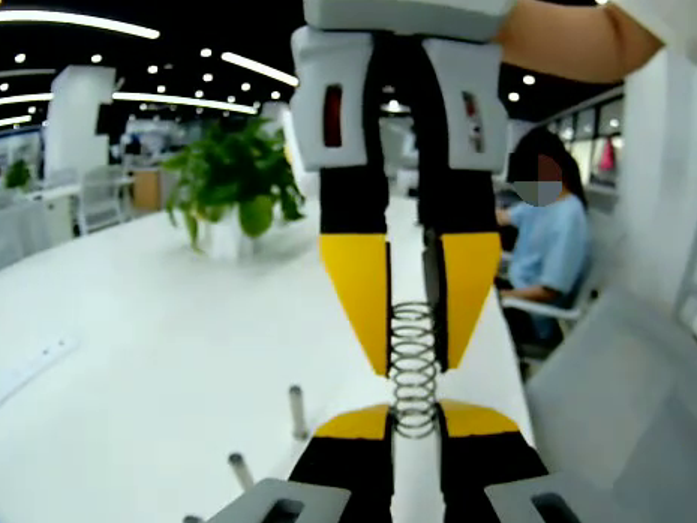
- is the surface at <459, 66> further away than 0.19 m from cam
(yes/no)
= No
- Okay, how far behind the surface at <507, 2> does the surface at <245, 167> sit, in metres? Digits only.
= 0.505
- How far is the surface at <330, 315> away from the surface at <195, 414>, in metres? Digits only.
= 0.257
- how far away is the surface at <276, 179> from the camera in this shot
Use metres. Digits only.
= 0.621
